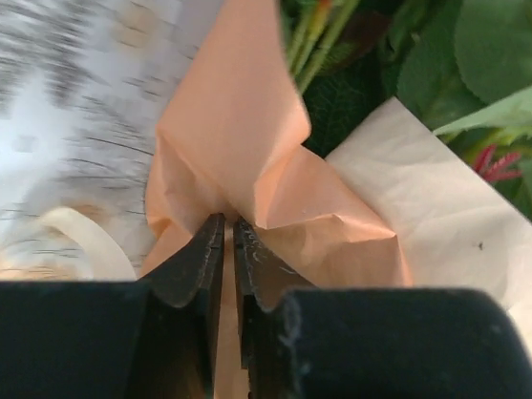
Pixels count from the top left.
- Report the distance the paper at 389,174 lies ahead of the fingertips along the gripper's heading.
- 0.005 m
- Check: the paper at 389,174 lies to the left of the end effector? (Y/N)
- N
